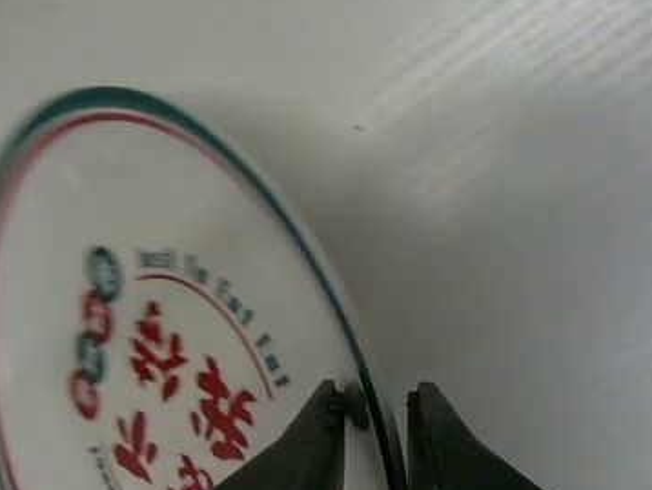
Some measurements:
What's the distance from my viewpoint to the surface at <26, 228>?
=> approximately 0.207 m
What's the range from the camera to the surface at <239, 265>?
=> approximately 0.177 m
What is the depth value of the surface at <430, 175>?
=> approximately 0.191 m
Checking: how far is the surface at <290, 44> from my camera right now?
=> approximately 0.196 m
